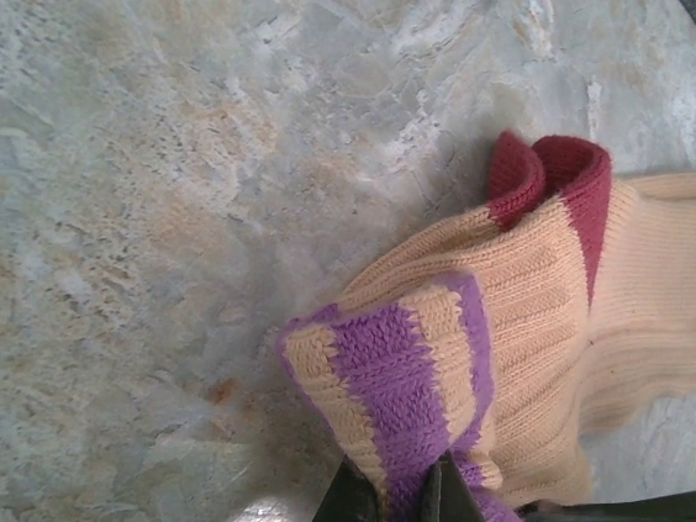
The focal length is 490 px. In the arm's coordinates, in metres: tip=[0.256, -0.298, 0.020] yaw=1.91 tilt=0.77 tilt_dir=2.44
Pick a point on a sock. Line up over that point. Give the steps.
Sock: pixel (396, 373)
Going straight down, the gripper lands at: (350, 441)
Error right in the picture ≈ -0.012 m, after correcting for the viewing angle (in raw pixels, the point is right of the landing spot)
Error up in the picture ≈ 0.023 m
Picture right, in the arm's axes = (cos(yaw), sin(yaw)) = (cos(1.91), sin(1.91)) = (-0.333, 0.943)
Picture up, in the arm's axes = (-sin(yaw), cos(yaw)) = (-0.943, -0.333)
Move = error right × picture right + error up × picture up = -0.012 × (-0.333, 0.943) + 0.023 × (-0.943, -0.333) = (-0.018, -0.019) m
Goal = tip + move = (0.256, -0.298) + (-0.018, -0.019) = (0.238, -0.317) m
Distance to move = √((-0.018)² + (-0.019)²) = 0.026 m
Lined up before the move (within 0.02 m)? 0.026 ≥ 0.02, so no
